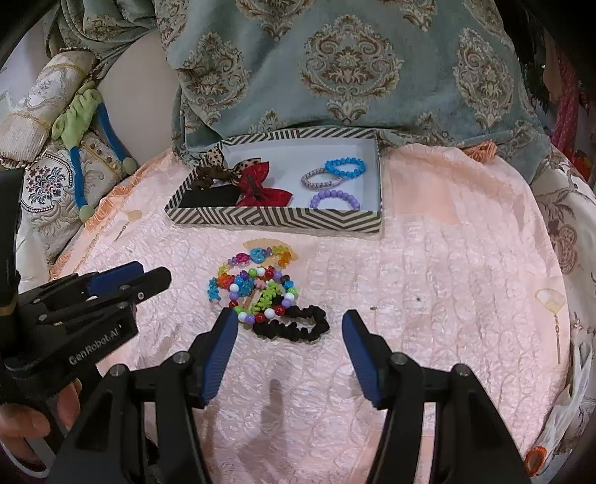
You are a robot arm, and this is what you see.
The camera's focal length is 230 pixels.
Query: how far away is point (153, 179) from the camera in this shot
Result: Somewhere near 0.495 m.
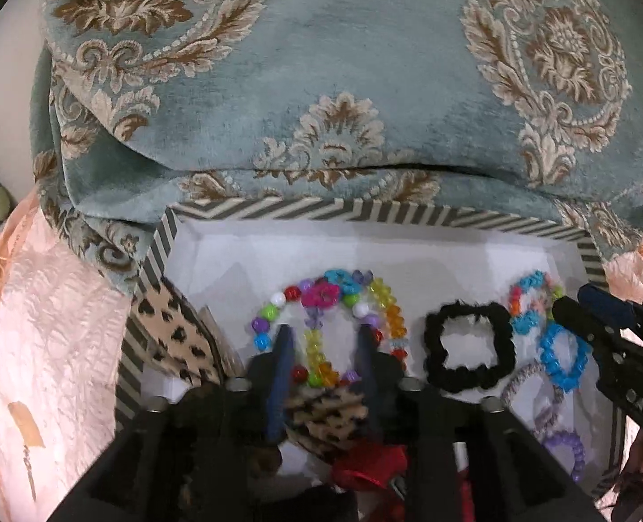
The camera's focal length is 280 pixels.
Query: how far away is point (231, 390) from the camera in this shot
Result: Somewhere near 0.078 m.
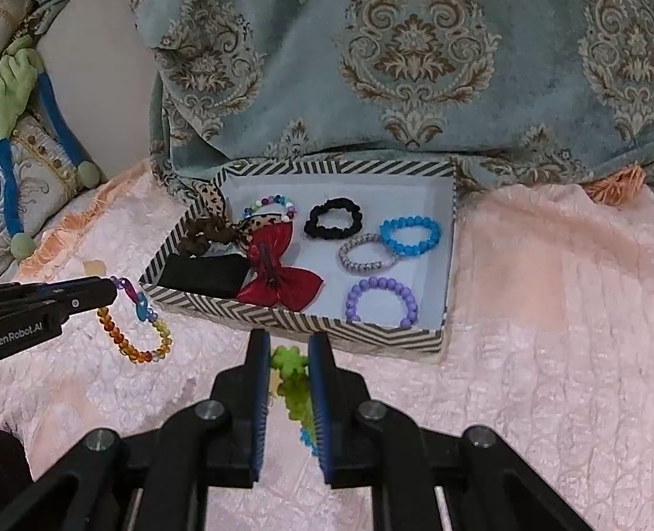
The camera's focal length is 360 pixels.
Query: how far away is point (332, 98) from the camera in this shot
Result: Somewhere near 0.440 m.
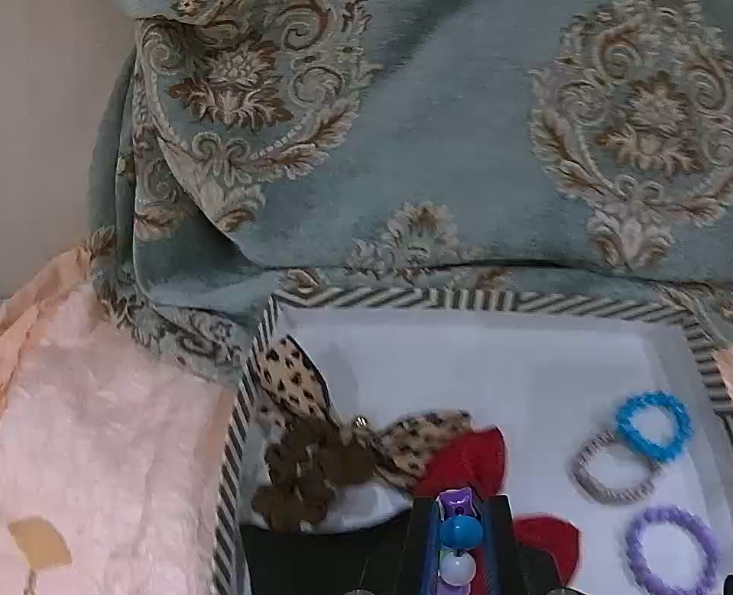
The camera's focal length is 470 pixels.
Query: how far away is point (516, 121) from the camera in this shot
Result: Somewhere near 0.321 m.
